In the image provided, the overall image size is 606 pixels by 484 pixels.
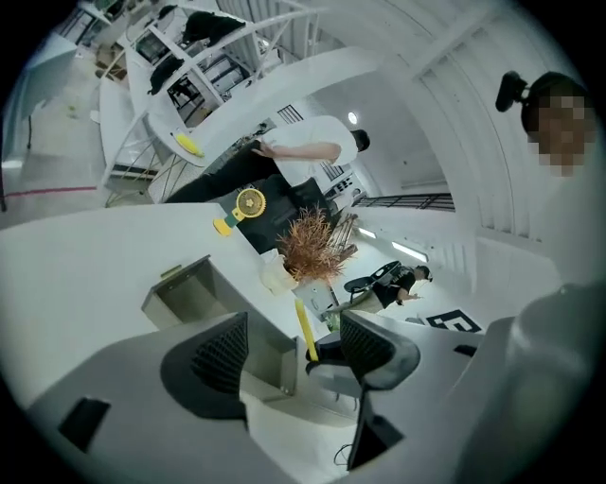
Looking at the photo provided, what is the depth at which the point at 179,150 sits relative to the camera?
1.858ft

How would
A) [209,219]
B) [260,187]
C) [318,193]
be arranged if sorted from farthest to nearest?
[318,193], [260,187], [209,219]

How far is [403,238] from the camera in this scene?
133.51 inches

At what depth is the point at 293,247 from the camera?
35.6 centimetres

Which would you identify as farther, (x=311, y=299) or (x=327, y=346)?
(x=311, y=299)

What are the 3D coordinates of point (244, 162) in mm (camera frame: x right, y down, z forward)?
(-322, -462, 728)

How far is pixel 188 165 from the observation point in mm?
848

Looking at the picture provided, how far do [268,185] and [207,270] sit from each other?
20.40 inches

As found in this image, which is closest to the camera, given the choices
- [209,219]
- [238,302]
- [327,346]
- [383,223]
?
[327,346]

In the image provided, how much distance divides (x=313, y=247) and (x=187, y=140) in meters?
1.026

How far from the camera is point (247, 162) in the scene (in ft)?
2.392

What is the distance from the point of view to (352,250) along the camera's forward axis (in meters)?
3.143

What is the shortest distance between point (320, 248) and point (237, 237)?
0.869 feet

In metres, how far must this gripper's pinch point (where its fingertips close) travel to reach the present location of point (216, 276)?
0.174

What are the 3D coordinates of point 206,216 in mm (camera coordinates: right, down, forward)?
(-256, -72, 346)

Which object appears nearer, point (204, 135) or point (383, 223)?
point (204, 135)

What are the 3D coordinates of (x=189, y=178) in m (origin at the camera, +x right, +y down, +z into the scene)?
(-1.006, -0.583, 1.041)

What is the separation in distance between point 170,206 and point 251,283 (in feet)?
0.847

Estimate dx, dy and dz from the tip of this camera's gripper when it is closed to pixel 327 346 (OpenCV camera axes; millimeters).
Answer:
(21, 60, 23)

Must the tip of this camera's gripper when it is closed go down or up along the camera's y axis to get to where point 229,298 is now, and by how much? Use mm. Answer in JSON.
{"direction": "down", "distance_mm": 41}

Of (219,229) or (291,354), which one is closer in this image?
(291,354)

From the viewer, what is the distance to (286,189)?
0.667 meters

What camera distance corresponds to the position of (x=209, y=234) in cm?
31.4

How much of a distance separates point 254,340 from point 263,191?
0.582 metres

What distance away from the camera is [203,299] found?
19.1 cm

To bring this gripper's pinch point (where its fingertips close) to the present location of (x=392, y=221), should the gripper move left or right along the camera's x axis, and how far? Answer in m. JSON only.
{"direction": "right", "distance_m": 2.483}

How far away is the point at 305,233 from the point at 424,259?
321.3 cm
